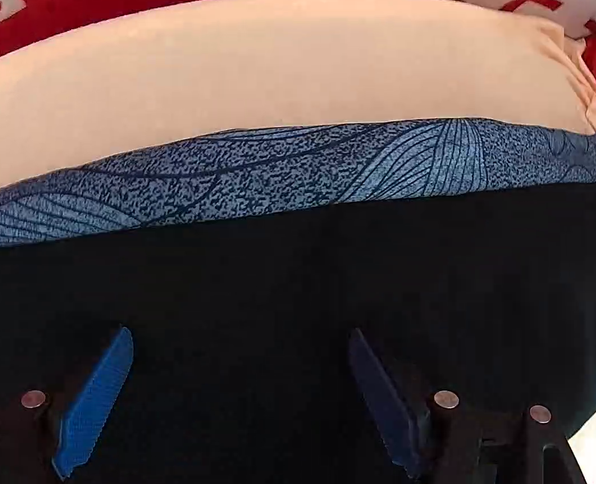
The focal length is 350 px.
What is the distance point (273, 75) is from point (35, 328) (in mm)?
162

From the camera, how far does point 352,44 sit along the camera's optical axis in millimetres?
180

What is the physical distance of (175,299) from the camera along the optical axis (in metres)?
0.122

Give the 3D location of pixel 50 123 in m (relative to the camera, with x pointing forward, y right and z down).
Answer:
(0.145, -0.129, -0.063)

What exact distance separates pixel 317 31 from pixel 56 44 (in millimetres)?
158

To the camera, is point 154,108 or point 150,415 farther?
point 154,108

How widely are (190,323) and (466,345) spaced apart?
0.114 meters

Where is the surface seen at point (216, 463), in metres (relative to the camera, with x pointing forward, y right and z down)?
(0.109, -0.027, 0.082)

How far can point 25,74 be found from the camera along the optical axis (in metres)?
0.146

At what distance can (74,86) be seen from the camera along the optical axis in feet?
0.492

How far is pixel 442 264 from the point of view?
142 mm

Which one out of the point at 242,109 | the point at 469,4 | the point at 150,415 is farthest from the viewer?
the point at 469,4

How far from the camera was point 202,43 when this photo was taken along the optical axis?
0.164 meters

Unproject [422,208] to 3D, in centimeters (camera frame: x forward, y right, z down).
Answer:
(14.6, 5.5, -1.4)

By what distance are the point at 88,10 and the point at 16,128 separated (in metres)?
0.083

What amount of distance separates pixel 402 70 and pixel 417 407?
0.578ft

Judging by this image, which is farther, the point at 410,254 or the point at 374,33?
the point at 374,33

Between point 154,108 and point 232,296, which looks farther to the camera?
point 154,108

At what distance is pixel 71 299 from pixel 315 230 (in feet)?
0.327

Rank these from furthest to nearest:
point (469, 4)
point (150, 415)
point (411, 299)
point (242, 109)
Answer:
point (469, 4) > point (242, 109) > point (411, 299) > point (150, 415)

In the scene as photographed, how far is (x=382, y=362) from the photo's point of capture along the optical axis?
97mm

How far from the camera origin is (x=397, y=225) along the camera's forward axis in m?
0.142

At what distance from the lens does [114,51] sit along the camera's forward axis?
15.5 centimetres
